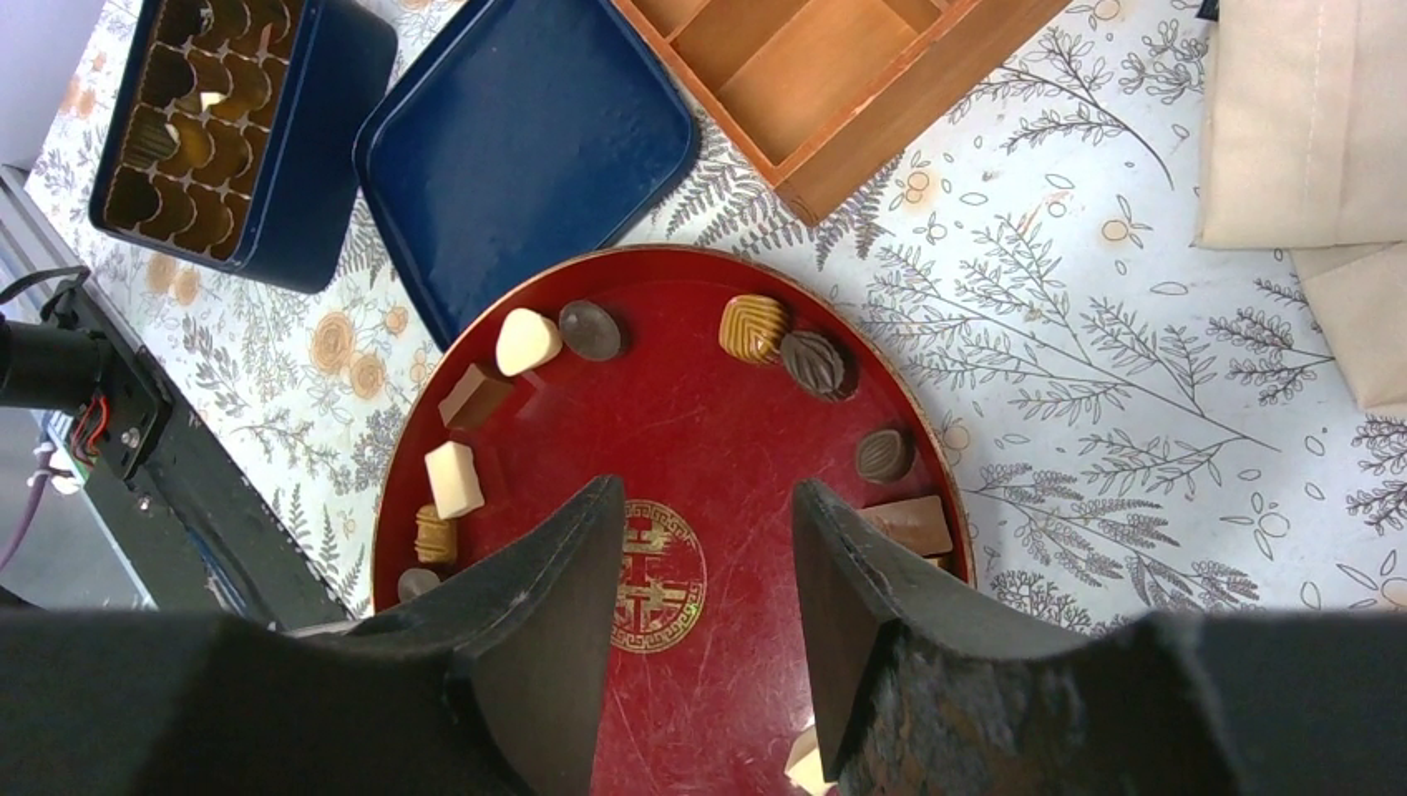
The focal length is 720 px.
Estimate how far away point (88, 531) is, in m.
0.545
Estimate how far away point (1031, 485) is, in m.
0.270
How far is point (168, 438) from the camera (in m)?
0.517
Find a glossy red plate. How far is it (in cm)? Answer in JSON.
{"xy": [691, 422], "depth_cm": 33.1}
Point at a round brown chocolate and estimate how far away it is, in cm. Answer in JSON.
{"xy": [813, 364], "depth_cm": 29.3}
